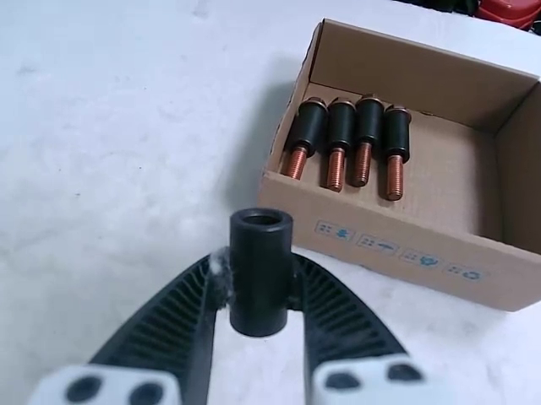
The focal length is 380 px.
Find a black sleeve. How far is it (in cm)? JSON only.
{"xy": [259, 270], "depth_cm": 11.6}
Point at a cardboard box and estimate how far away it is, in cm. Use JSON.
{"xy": [473, 266], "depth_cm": 17.4}
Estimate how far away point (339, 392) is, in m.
0.074
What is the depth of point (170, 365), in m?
0.083
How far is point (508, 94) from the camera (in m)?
0.243
